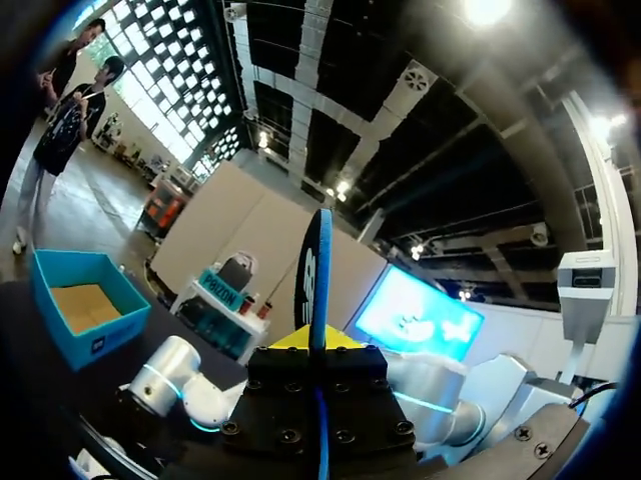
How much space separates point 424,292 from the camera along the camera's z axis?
5.408 ft

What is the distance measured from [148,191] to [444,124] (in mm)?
8237

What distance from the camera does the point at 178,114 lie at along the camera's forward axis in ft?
16.389

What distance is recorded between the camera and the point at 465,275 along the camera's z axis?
664.2cm

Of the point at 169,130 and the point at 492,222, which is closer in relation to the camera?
the point at 492,222

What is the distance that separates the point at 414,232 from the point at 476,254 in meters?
2.378

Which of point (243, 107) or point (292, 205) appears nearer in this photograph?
point (292, 205)

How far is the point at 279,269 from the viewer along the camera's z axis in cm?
215.9

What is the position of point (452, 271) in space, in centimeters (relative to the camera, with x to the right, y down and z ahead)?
(509.9, 100.9, 692.1)

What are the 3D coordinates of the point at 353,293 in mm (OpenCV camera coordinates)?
(338, 478, 2038)

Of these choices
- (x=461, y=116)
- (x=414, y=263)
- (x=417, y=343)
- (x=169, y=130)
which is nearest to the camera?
(x=417, y=343)

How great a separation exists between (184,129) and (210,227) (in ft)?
20.275

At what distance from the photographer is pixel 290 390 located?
0.218 ft

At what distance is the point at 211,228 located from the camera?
2249 mm

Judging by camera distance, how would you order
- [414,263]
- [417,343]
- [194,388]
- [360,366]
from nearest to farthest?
[360,366] < [194,388] < [417,343] < [414,263]

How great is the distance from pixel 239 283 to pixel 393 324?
1.343m

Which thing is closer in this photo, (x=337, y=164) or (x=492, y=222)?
(x=492, y=222)

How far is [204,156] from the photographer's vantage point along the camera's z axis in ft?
21.741

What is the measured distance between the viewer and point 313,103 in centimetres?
492.1

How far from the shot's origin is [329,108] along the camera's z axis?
4827 mm

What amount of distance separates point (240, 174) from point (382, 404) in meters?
2.696

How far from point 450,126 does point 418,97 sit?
921 millimetres

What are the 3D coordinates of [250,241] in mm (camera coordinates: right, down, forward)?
(-738, -40, 2226)
